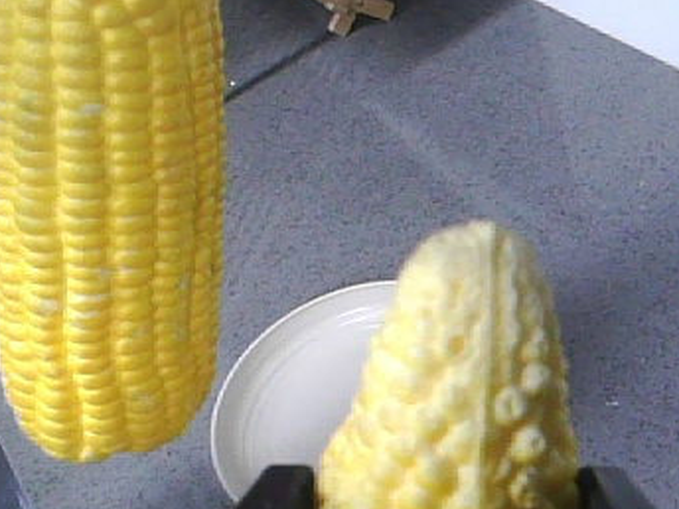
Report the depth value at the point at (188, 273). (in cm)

21.3 cm

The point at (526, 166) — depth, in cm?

75.8 cm

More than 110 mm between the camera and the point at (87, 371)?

Yes

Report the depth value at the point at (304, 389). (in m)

0.643 m

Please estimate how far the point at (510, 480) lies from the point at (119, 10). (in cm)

11.9 cm

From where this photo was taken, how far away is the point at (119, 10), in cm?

18.3 cm

